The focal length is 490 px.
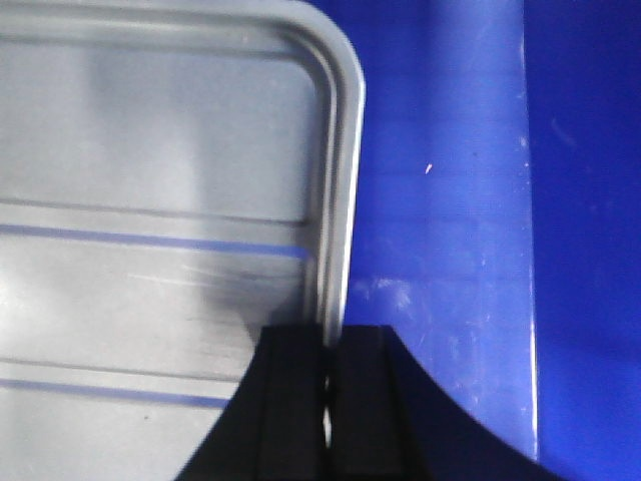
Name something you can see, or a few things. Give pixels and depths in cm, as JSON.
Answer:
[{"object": "blue box floor", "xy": [442, 200], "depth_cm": 26.8}, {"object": "silver tray", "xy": [151, 200], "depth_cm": 12.2}]

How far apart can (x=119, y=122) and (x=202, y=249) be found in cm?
3.6

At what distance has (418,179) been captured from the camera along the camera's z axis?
0.268m

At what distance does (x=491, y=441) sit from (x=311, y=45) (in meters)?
0.085

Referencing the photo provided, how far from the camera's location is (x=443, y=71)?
0.273 metres

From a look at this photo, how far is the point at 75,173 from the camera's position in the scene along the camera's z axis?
122mm

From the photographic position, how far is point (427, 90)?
0.272 metres

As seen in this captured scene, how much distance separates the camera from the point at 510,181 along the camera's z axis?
0.268 m

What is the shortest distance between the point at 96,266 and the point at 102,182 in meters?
0.021

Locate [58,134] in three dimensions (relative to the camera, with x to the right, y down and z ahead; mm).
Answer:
(-64, -22, 120)

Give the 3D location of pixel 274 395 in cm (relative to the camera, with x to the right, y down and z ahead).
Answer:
(-0.8, 3.0, 8.6)

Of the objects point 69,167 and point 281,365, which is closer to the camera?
point 281,365

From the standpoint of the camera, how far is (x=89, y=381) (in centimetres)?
12.9

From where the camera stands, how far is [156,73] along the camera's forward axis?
117mm

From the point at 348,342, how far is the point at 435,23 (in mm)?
223

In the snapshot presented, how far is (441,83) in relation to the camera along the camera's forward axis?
273 mm
